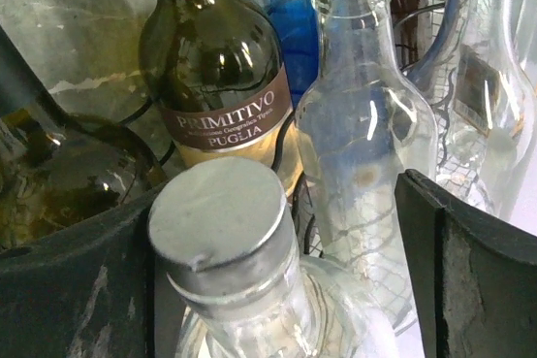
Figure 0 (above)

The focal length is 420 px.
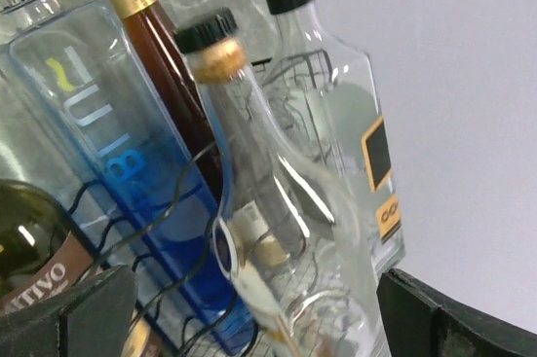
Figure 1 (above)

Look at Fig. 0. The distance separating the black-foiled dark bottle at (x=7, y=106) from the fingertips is 10.8 centimeters.
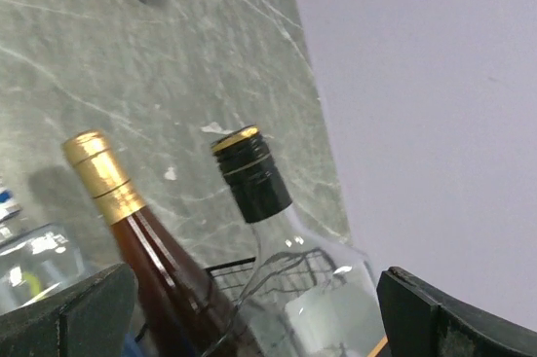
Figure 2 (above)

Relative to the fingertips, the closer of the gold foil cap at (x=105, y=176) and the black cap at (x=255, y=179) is the black cap.
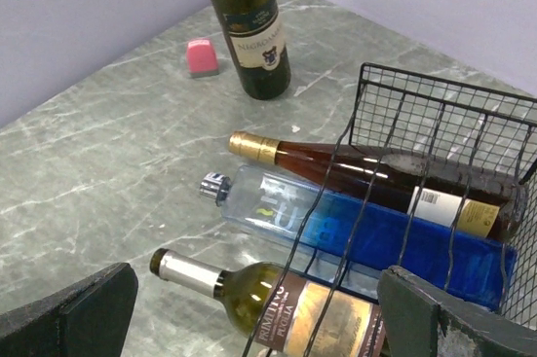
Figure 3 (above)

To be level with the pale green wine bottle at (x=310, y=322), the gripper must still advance 7.9 centimeters.
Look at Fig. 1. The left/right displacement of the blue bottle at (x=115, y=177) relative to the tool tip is 10.4 centimeters to the left.
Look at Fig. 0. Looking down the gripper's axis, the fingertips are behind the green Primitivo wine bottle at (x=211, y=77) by 6.0 centimeters.
